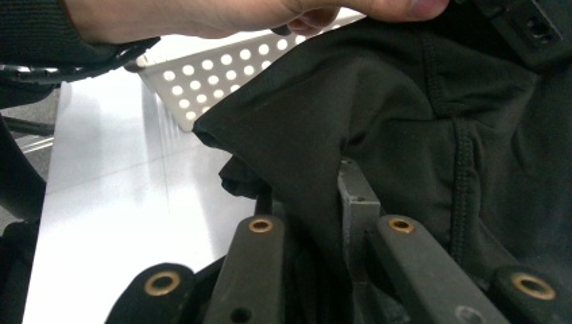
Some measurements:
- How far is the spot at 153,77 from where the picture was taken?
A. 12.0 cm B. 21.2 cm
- B. 21.2 cm
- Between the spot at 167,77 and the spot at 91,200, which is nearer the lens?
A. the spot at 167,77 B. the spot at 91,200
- A. the spot at 167,77
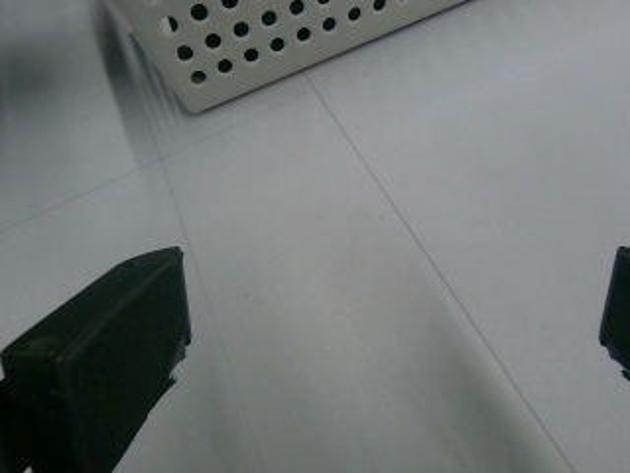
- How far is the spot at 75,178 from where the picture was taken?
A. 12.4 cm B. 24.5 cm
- B. 24.5 cm
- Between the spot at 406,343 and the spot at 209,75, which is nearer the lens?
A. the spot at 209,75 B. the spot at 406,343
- B. the spot at 406,343
